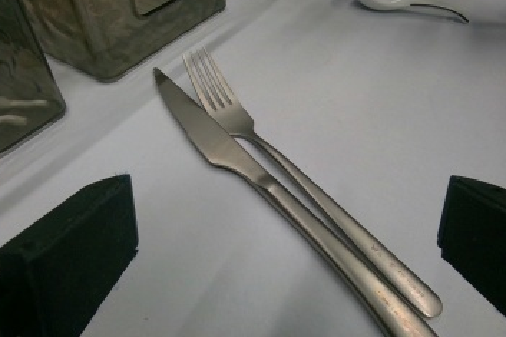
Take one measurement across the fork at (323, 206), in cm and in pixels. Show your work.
Actual size ≈ 22.0 cm
Opposite edges: (183, 56), (429, 318)
Apparent size = √((429 - 183)² + (318 - 56)²) = 359 px
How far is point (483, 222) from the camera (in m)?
0.069
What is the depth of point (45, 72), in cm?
16.7
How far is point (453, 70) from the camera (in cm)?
26.7
